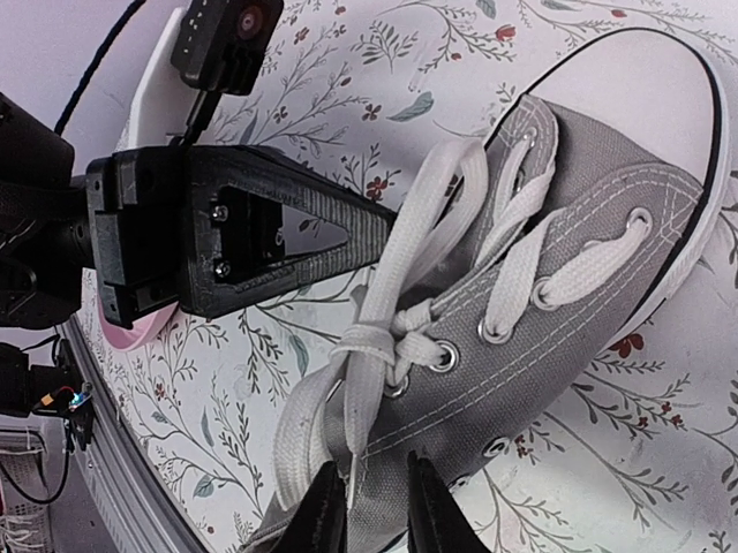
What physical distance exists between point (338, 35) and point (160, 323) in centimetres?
25.1

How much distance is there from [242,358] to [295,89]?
0.619 feet

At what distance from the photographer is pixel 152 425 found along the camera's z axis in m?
0.286

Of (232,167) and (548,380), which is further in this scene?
(232,167)

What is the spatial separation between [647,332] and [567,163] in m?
0.070

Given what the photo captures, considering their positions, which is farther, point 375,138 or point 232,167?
point 375,138

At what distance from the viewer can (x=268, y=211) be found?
15.6 centimetres

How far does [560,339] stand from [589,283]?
16 millimetres

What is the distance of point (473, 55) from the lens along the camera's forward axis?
18.0cm

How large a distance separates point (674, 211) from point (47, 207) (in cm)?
23.8

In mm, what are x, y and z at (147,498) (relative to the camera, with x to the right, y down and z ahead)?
(-205, 205, 280)

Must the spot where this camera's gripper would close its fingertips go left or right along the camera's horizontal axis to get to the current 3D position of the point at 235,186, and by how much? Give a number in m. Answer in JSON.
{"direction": "left", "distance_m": 0.049}

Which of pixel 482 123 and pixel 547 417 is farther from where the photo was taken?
pixel 482 123

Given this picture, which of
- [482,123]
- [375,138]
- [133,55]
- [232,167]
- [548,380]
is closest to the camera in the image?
[548,380]

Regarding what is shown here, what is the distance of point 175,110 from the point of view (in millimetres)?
142

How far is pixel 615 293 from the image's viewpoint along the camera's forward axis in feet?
0.289

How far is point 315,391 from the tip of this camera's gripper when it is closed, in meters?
0.028

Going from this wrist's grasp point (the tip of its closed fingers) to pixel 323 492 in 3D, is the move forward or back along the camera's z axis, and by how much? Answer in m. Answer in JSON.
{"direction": "back", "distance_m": 0.019}

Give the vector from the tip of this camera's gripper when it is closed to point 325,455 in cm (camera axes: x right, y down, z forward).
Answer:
(-1.3, -0.5, 0.1)

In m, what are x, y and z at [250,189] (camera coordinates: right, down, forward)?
(-0.042, -0.029, 0.130)

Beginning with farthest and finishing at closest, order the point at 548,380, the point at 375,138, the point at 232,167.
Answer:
1. the point at 375,138
2. the point at 232,167
3. the point at 548,380

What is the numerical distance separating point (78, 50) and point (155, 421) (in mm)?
595

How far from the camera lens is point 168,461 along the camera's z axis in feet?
0.864

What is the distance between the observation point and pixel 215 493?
22.6cm

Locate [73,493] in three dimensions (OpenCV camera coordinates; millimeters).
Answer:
(-452, 333, 412)

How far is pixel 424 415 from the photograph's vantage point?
10.2 centimetres

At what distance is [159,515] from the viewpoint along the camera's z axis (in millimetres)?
264
